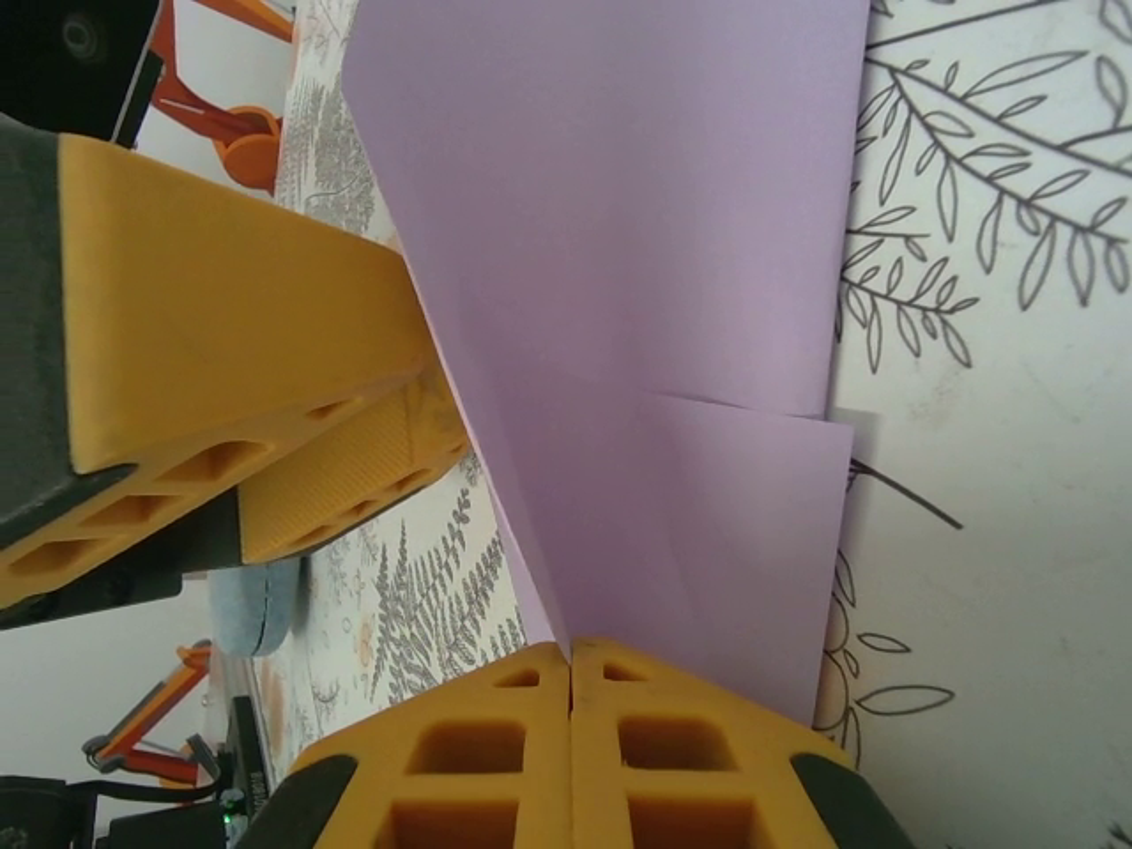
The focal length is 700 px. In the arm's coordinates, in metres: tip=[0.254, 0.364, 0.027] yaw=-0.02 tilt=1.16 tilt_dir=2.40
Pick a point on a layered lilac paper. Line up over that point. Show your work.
Layered lilac paper: pixel (614, 175)
Spot straight below the gripper: (657, 668)
Error right in the picture ≈ 0.013 m (measured parallel to the ground, though from here the point appears left of the landing spot)
Error up in the picture ≈ 0.067 m
Picture right, in the arm's axes = (cos(yaw), sin(yaw)) = (cos(-0.02), sin(-0.02)) = (1.000, -0.020)
Picture up, in the arm's axes = (-sin(yaw), cos(yaw)) = (0.020, 1.000)
Move = error right · picture right + error up · picture up = 0.013 · (1.000, -0.020) + 0.067 · (0.020, 1.000) = (0.014, 0.067) m
Goal = tip + move = (0.254, 0.364) + (0.014, 0.067) = (0.268, 0.431) m
Distance to move = √(0.014² + 0.067²) = 0.068 m
Lined up to begin with (within 0.02 m)? 0.068 ≥ 0.02, so no
